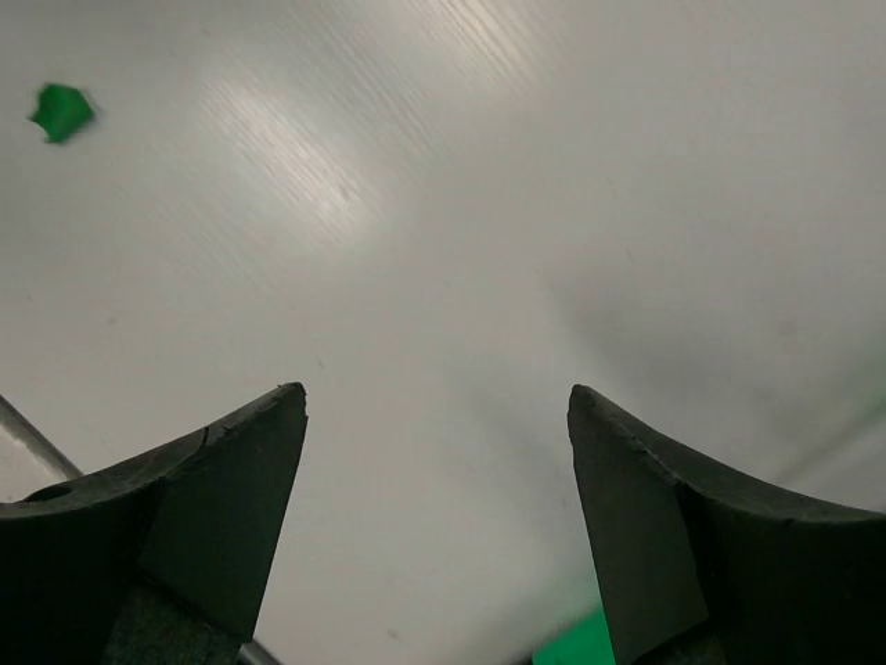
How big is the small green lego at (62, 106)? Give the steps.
True size ~ 3.0 cm
Edges: (39, 125), (81, 93)
Apparent size = sqrt((81 - 39)**2 + (125 - 93)**2) = 53 px
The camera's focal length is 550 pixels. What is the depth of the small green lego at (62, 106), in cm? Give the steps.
Depth = focal length * true size / apparent size = 550 * 3.0 / 53 = 31.1 cm
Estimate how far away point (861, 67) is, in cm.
23.4
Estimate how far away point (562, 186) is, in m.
0.269
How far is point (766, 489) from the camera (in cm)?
7.9
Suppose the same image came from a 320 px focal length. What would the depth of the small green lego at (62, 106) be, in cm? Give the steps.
Depth = focal length * true size / apparent size = 320 * 3.0 / 53 = 18.1 cm
